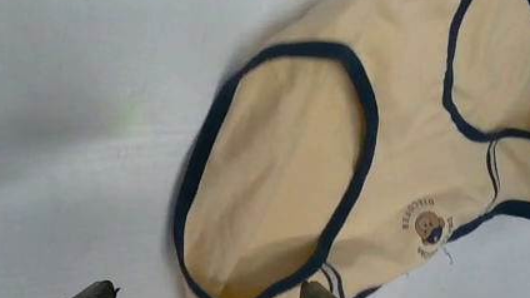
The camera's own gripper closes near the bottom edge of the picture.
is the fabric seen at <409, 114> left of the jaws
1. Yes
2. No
2
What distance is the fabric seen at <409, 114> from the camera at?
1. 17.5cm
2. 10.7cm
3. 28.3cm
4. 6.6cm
3
